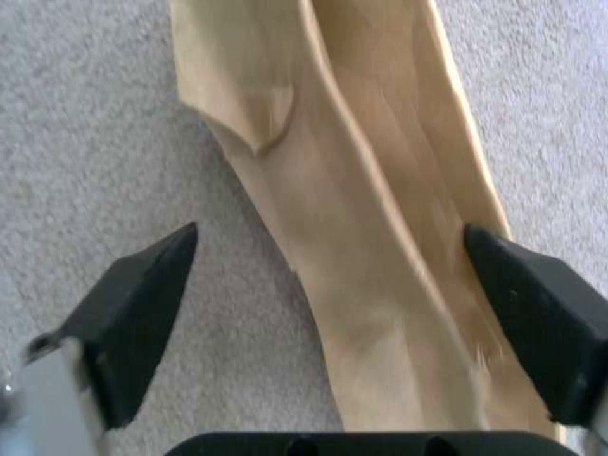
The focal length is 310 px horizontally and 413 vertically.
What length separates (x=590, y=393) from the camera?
0.239 feet

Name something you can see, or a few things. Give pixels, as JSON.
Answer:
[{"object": "tan paper wrapper", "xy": [354, 209]}]

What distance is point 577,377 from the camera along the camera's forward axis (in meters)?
0.07

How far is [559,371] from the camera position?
0.08m
